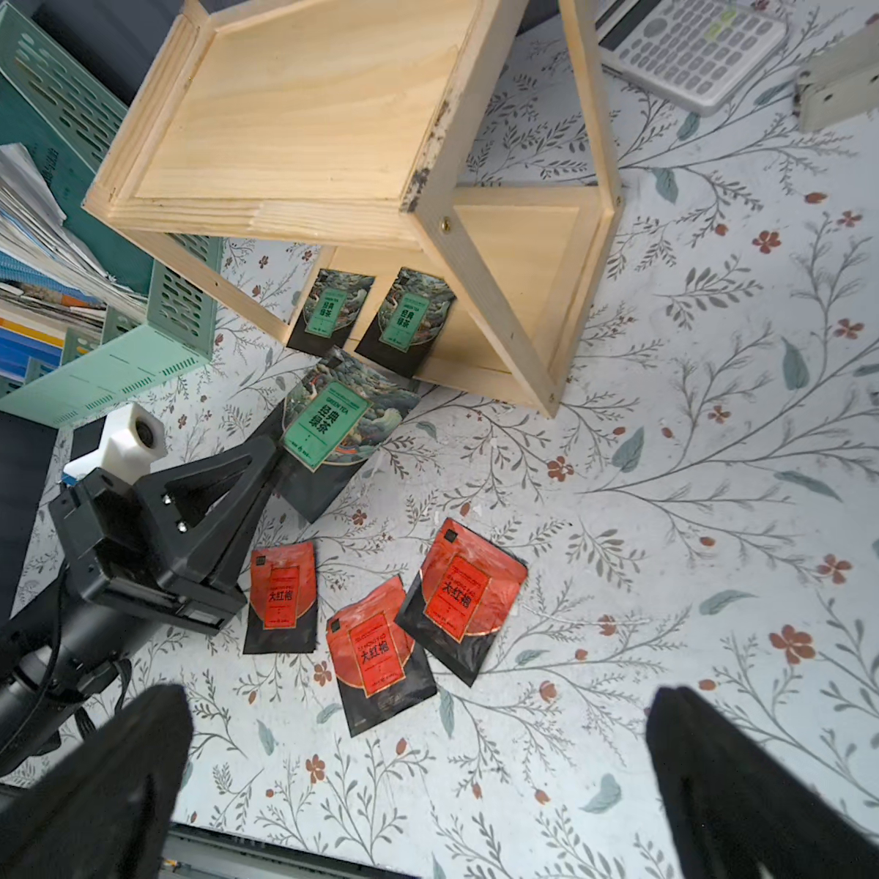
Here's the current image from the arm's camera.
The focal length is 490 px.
To reach the green bag seen at (331, 427), the hand has to go left.
For the fingertips to be even with the green bag seen at (331, 427), the arm must advance 0.187 metres.
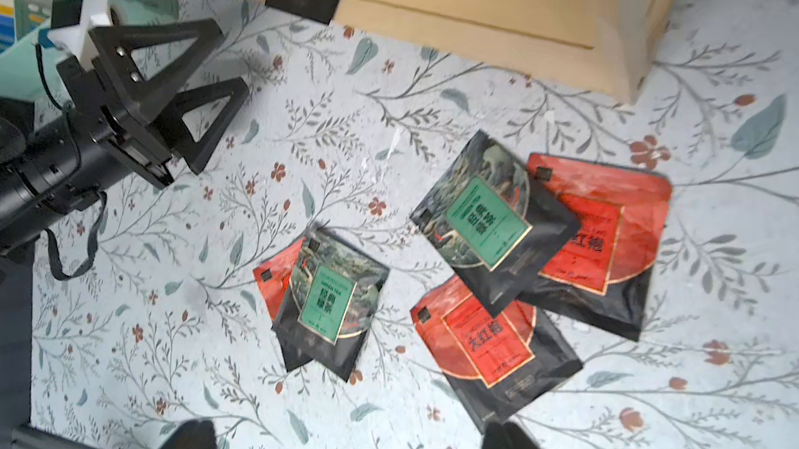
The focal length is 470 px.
To reach the green tea bag seen at (329, 302), the hand has to go left.
For the fingertips to be even with the green tea bag seen at (329, 302), the arm must advance 0.231 metres.
